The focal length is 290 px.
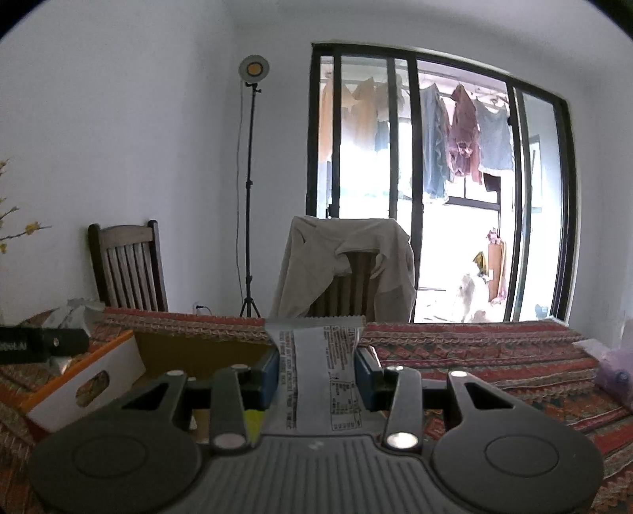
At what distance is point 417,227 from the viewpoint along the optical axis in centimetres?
194.0

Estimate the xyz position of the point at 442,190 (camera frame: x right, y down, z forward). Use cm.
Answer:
(107.2, -81.3, 226.8)

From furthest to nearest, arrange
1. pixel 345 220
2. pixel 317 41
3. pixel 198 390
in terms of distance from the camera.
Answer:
pixel 317 41 → pixel 345 220 → pixel 198 390

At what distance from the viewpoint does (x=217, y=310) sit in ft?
6.218

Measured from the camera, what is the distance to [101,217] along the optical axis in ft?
2.516

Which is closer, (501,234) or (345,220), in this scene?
(345,220)

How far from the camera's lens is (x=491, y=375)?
1.252 feet

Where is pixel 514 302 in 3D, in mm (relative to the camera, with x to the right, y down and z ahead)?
(1621, 139, 2025)

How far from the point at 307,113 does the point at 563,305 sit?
8.780 ft

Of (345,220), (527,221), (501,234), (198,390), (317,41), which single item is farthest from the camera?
(501,234)

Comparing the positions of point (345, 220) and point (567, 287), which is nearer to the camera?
point (345, 220)

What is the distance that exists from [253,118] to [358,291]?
1.368 m

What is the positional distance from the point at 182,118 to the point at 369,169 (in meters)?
1.279

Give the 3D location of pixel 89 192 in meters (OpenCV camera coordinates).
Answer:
(-0.720, -0.294, 0.688)

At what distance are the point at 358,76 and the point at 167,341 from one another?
230.4 cm

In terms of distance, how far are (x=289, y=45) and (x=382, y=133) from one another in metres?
0.975

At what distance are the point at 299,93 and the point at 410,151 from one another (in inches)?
34.50

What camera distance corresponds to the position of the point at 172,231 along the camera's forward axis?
1.283 m

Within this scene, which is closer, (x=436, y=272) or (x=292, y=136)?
(x=292, y=136)

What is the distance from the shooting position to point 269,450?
5.3cm

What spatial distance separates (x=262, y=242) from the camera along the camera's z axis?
6.081 feet

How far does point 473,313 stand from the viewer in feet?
9.917

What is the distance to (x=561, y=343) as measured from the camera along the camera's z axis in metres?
0.464
